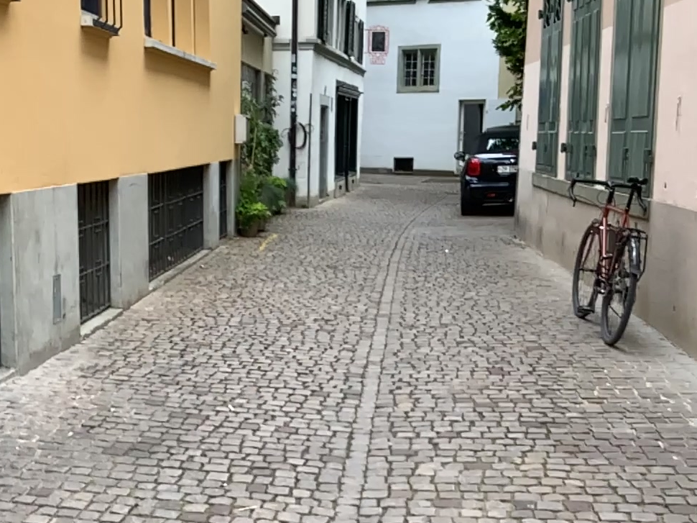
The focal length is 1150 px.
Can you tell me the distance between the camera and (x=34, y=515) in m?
4.12

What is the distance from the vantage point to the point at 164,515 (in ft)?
13.9

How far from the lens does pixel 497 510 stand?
438 centimetres

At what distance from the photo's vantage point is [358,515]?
4.32 metres

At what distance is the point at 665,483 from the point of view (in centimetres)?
474
